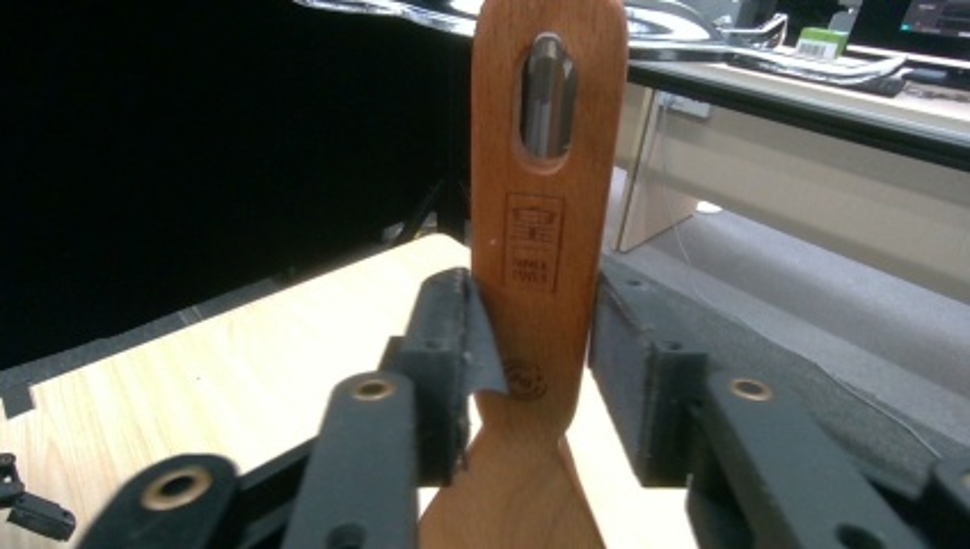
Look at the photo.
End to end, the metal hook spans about 21 mm.
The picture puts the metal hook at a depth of 84 mm.
